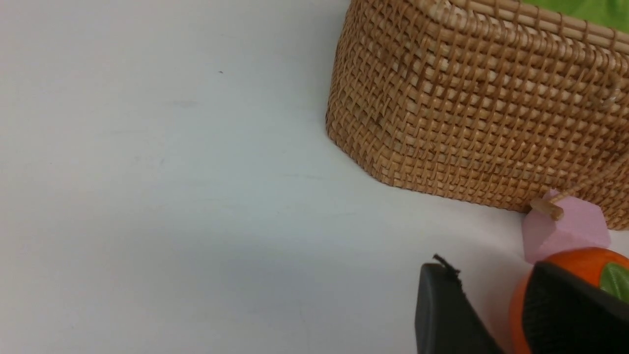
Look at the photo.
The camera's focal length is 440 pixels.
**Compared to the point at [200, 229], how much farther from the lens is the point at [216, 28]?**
159 millimetres

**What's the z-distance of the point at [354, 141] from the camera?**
300 millimetres

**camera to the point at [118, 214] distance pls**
238 millimetres

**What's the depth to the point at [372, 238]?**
266 millimetres

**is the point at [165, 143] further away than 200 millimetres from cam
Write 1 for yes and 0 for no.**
1

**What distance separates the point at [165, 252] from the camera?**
227 millimetres

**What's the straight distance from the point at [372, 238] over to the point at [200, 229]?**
100 millimetres

